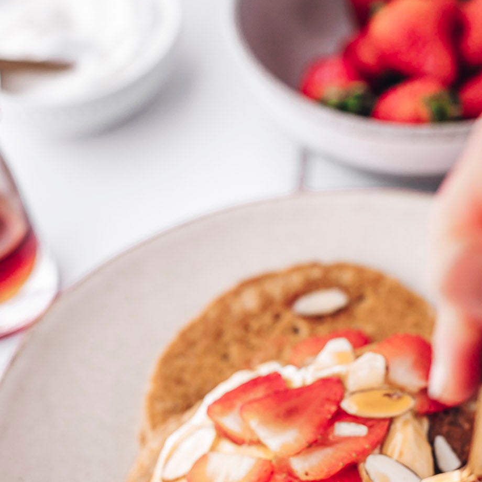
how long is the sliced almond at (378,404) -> 0.022 metres
